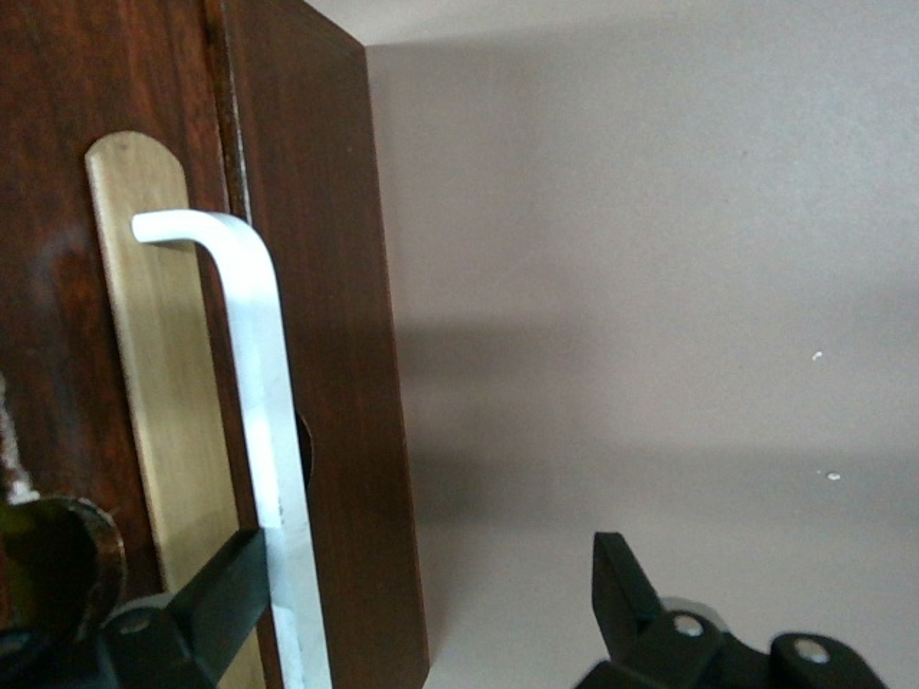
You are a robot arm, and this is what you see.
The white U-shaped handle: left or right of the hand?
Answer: Left
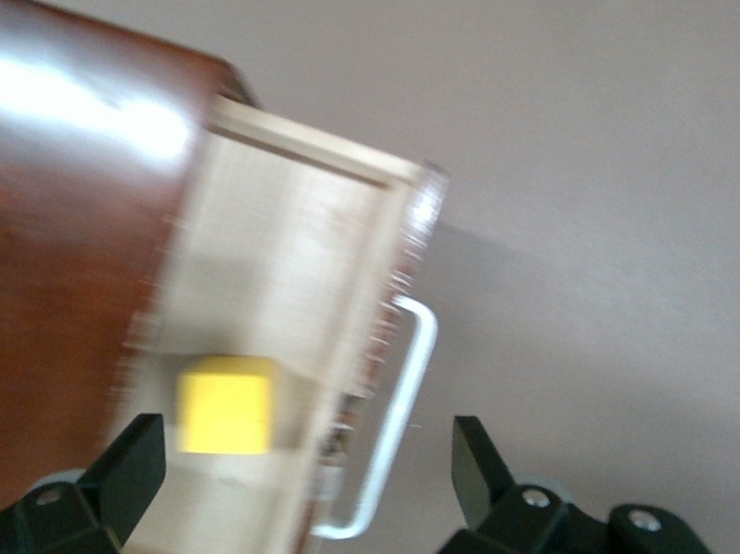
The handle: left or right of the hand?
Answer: Right
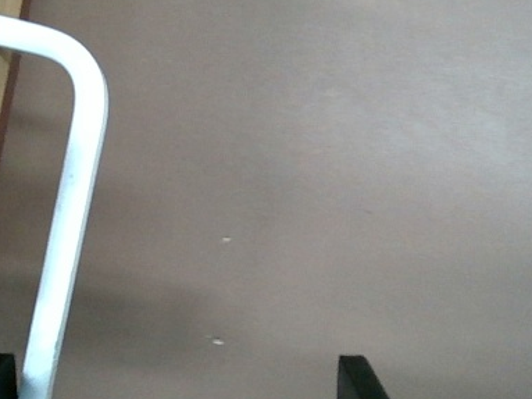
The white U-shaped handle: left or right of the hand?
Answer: Left
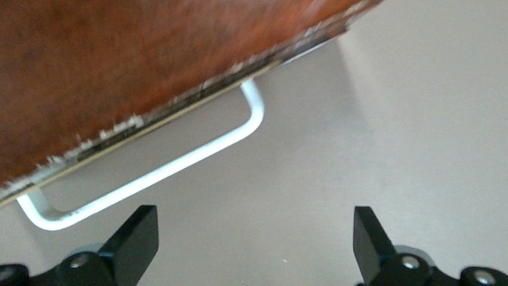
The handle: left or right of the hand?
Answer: Left
